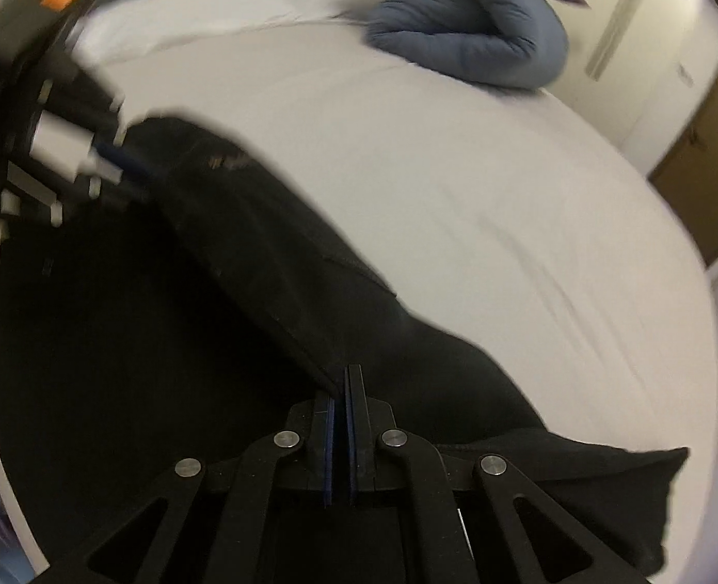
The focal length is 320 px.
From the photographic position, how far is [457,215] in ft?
1.54

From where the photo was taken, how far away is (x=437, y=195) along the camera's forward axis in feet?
1.59

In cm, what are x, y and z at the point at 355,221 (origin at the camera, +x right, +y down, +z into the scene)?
(-0.4, -9.5, 42.0)

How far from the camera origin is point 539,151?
0.69m

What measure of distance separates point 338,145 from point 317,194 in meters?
0.14

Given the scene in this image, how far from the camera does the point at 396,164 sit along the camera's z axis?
0.51 metres

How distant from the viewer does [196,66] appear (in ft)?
2.05

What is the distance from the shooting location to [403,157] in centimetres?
52.3

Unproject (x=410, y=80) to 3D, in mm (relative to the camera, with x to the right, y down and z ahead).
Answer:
(149, -590, 740)

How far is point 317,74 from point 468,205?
1.712ft

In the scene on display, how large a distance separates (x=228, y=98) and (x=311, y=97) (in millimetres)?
178

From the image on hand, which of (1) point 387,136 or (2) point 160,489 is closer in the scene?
(2) point 160,489

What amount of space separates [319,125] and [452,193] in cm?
27.2

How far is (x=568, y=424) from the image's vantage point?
0.32 meters

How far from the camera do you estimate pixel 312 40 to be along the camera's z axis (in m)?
0.83

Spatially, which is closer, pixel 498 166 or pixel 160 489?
pixel 160 489

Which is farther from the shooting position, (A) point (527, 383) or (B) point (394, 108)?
(B) point (394, 108)

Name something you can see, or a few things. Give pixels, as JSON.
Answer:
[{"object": "duvet", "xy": [477, 38]}, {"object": "pants", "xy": [295, 270]}]
